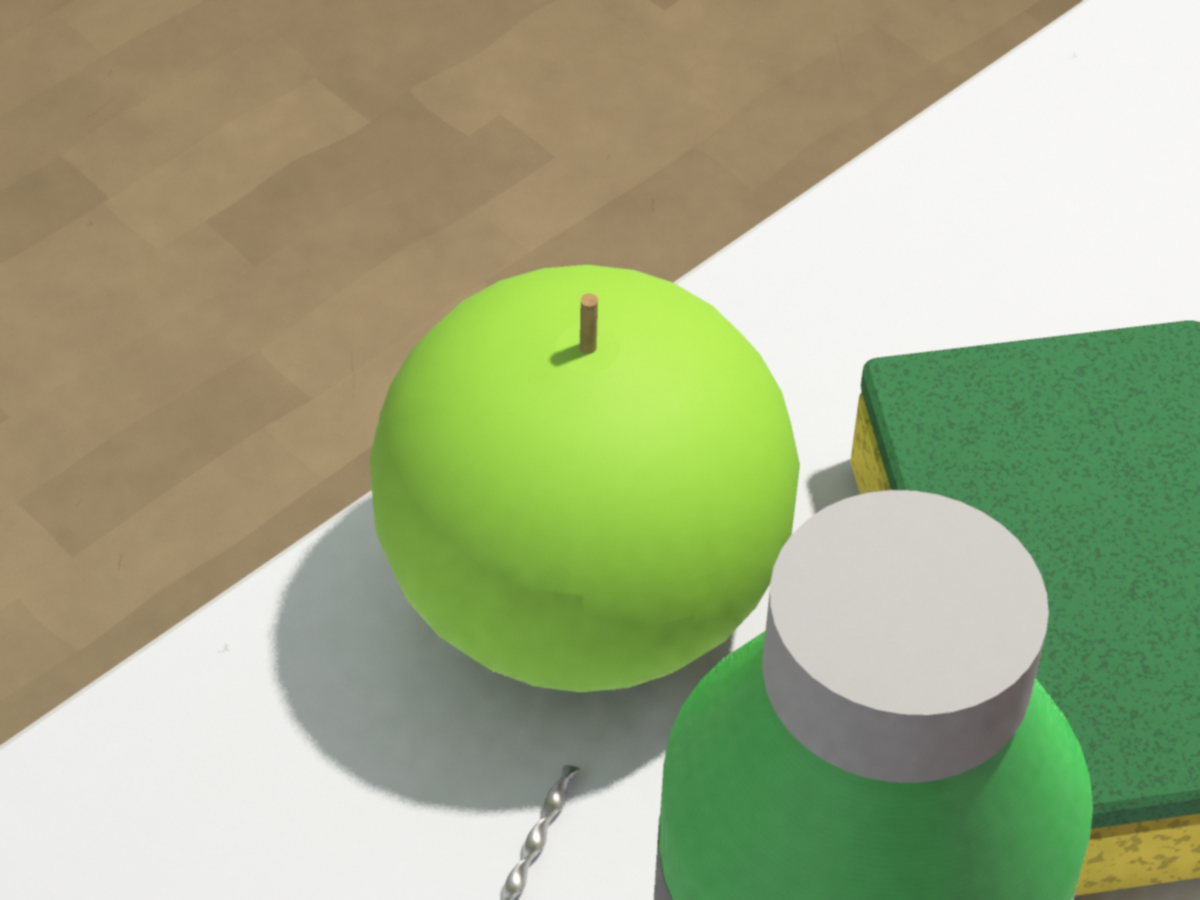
By my estimate, the surface at <1101, 841> is 42.6 cm from the camera.
The surface at <414, 606> is at a depth of 44.6 cm.
Of the surface at <428, 161> and the surface at <1193, 708>, the one farther from the camera is the surface at <428, 161>.
Between the surface at <1143, 762> and the surface at <908, 247>, the greater distance from the camera belongs to the surface at <908, 247>.
The image puts the surface at <625, 564> at a depth of 42.0 cm.
